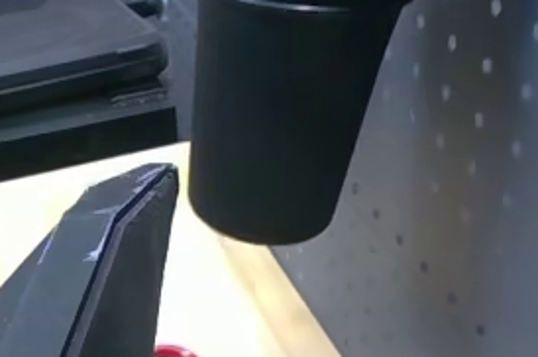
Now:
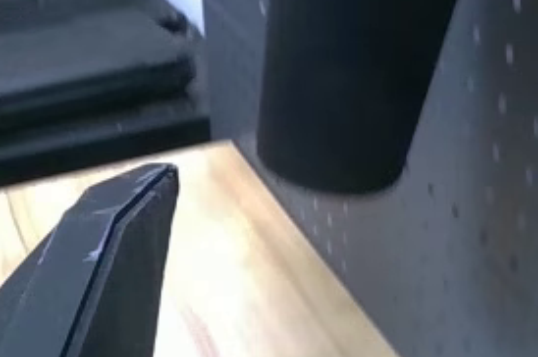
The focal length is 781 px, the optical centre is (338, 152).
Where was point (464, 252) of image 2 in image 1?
[407, 278]
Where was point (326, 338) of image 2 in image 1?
[280, 349]
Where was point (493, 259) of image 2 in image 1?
[433, 289]
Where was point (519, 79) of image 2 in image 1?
[455, 120]
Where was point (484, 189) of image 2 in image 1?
[424, 221]
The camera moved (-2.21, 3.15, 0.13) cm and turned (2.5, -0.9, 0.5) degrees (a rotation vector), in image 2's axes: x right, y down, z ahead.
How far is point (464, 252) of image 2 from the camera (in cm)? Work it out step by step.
In image 1: (407, 278)
Lens distortion: small
Corrected for the turn = (407, 278) rotated by (-2.5, 0.9, -0.5) degrees = (421, 313)
Parallax in y = 313 - 252 = 61 px
Pixels from centre = 313 - 152 = 161 px
Depth = (focal length · move down - pixels from centre · move ahead) / parallax = (781 · 3.15 - 161 · 0.13) / 61 = (2460.15 - 20.93) / 61 = 2439.22 / 61 = 40.0 cm
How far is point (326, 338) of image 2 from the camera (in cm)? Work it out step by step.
In image 1: (280, 349)
Lens distortion: small
Corrected for the turn = (280, 349) rotated by (-2.5, 0.9, -0.5) degrees = (294, 386)
Parallax in y = 386 - 338 = 48 px
Pixels from centre = 386 - 152 = 234 px
Depth = (focal length · move down - pixels from centre · move ahead) / parallax = (781 · 3.15 - 234 · 0.13) / 48 = (2460.15 - 30.42) / 48 = 2429.73 / 48 = 50.6 cm
